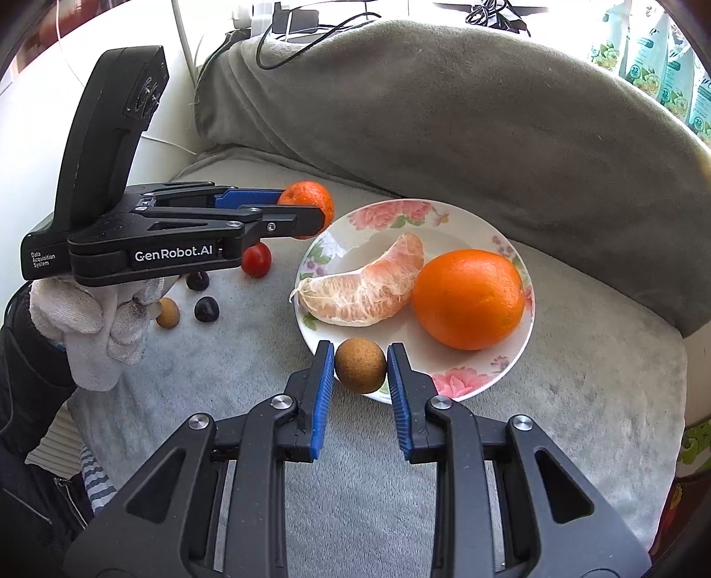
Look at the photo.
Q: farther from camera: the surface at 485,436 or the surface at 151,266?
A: The surface at 151,266
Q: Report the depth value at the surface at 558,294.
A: About 204 millimetres
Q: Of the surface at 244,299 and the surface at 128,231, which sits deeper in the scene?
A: The surface at 244,299
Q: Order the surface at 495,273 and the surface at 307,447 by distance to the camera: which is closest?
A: The surface at 307,447
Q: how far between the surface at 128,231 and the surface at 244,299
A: About 157 millimetres
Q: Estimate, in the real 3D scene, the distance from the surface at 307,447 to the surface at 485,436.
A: About 50 millimetres
